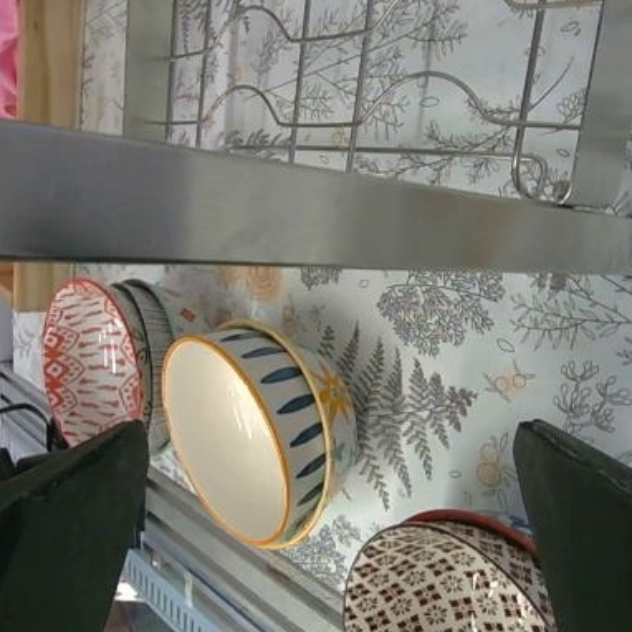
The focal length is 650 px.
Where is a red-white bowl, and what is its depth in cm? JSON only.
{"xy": [91, 369], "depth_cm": 45.6}
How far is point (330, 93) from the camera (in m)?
0.35
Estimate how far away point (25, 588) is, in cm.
8.7
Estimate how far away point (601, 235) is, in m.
0.21
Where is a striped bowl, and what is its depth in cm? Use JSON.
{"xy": [217, 391], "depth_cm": 36.1}
